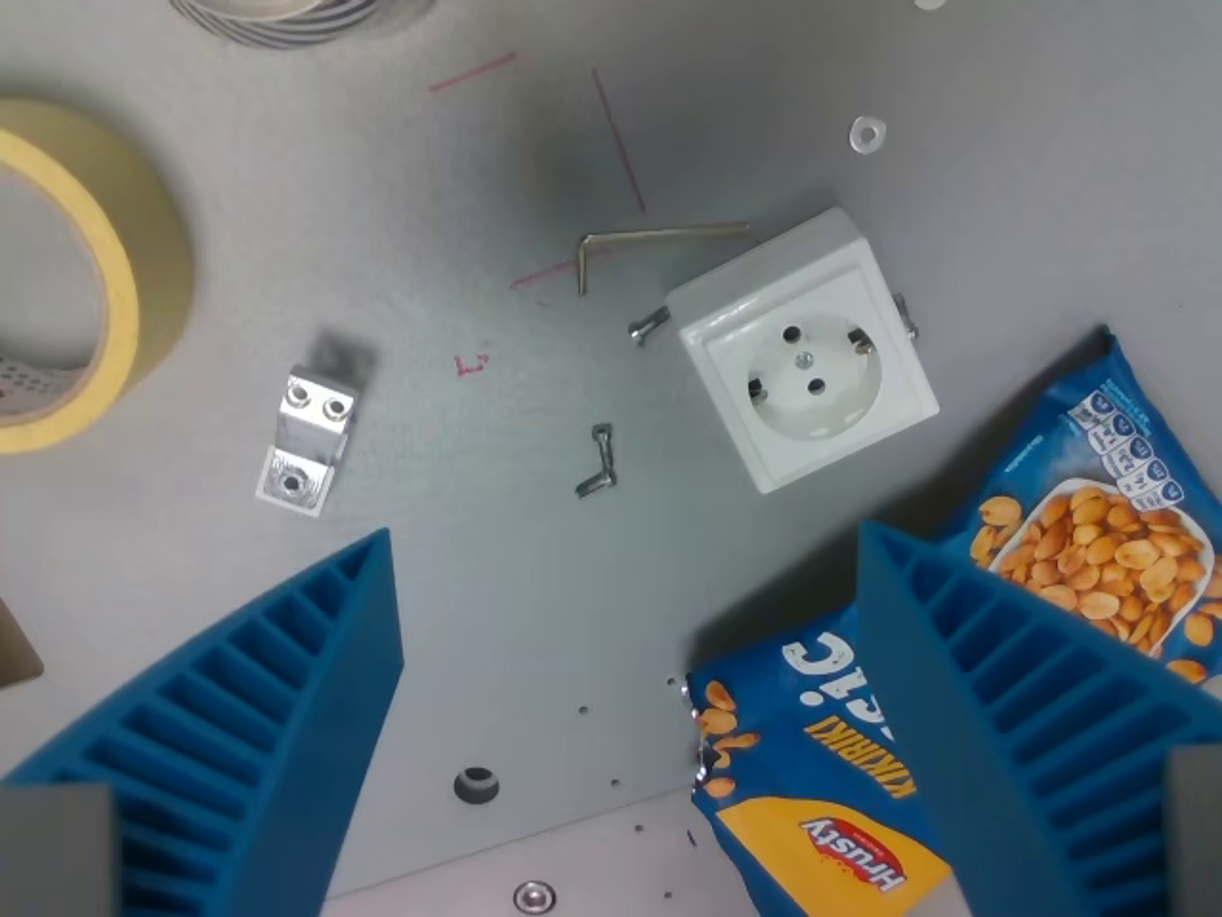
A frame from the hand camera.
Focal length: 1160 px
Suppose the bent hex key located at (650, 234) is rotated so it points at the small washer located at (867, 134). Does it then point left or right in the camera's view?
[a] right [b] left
a
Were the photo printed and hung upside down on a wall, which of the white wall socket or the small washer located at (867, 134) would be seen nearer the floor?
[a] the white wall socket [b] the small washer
b
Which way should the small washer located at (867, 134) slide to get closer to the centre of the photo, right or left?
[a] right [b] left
b
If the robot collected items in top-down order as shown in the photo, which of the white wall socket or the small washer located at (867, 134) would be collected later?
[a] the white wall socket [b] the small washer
a
